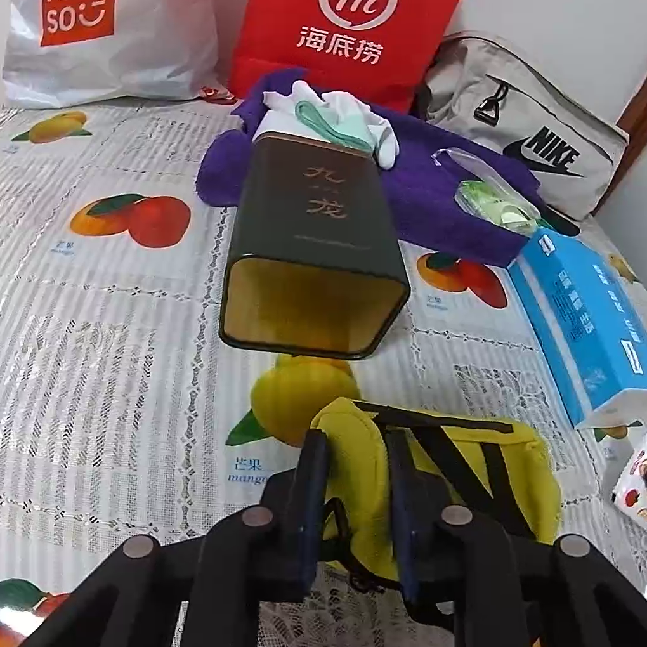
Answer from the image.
If a grasp were aimed at the exact centre of this view, on which side of the gripper would the purple towel near (429, 217) be, left or right?
right
Which side of the image centre is crowded by the yellow pouch, right or left?
right
If the photo were rotated a quarter turn counterclockwise, would the yellow pouch end up nearer the top or bottom?
top
